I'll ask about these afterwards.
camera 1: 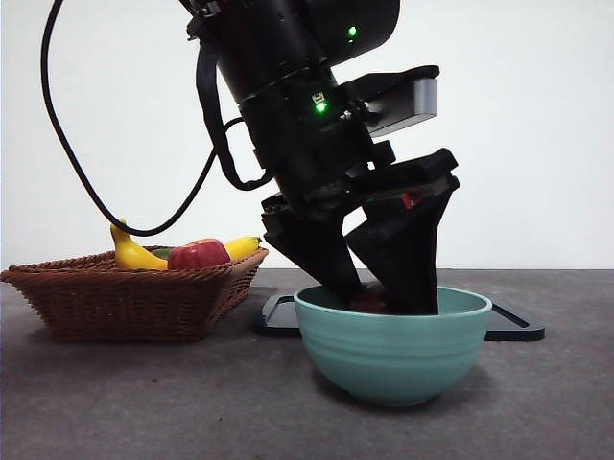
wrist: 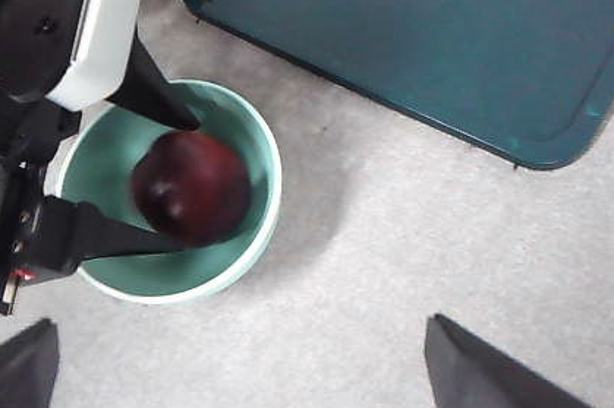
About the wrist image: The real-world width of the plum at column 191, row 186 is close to 0.06 metres.
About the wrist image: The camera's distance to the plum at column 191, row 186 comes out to 0.32 metres.
